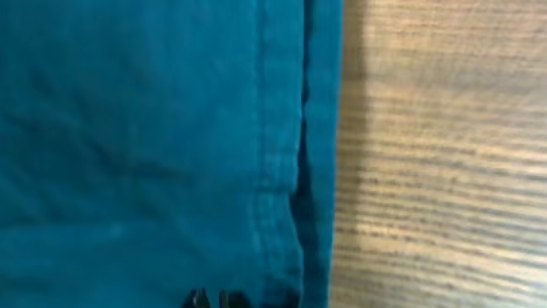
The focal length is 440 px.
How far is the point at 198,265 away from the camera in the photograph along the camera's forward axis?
0.13 m

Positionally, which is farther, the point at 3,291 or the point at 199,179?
the point at 3,291

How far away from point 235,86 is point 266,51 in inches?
0.49

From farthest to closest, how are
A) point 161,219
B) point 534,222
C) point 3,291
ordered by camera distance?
point 3,291 → point 161,219 → point 534,222

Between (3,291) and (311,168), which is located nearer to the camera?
(311,168)

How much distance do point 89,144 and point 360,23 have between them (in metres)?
0.09

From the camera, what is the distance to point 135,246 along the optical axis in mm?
135

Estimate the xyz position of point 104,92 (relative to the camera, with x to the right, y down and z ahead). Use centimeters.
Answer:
(-5.1, -1.9, 12.7)

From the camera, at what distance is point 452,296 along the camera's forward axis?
0.12m

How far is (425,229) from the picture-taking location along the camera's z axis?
11.5 cm

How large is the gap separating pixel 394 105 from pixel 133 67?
0.238 feet

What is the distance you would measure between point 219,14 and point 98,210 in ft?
0.24

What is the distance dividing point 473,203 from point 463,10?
46mm

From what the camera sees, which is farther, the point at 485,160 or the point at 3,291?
the point at 3,291

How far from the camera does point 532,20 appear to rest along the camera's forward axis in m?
0.10

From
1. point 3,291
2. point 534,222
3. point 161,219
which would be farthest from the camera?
point 3,291

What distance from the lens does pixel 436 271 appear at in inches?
4.57

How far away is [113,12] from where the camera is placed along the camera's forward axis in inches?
4.78

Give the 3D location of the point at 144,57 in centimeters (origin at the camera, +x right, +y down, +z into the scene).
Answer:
(-3.7, -2.8, 12.2)

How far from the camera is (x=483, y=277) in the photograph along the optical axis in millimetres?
114

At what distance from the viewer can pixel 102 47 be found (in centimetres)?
12.4

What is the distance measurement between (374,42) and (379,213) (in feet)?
0.14

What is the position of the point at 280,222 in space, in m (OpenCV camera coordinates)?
(0.001, 0.019, 0.120)
